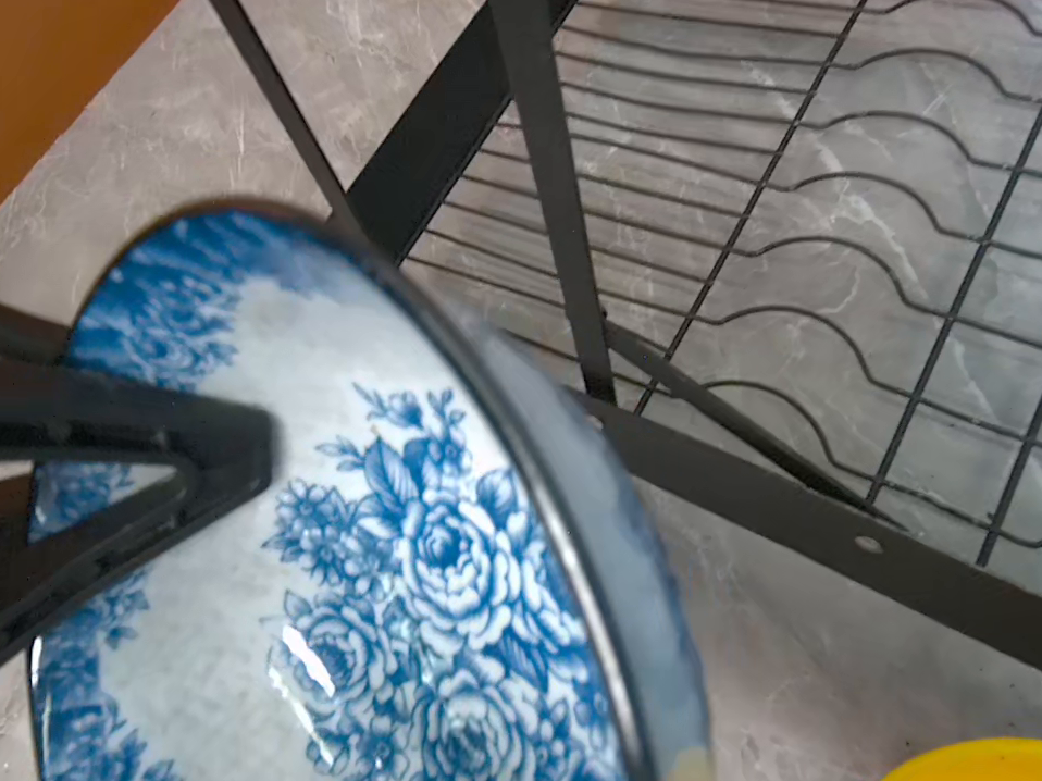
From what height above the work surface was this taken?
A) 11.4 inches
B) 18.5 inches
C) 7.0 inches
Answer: A
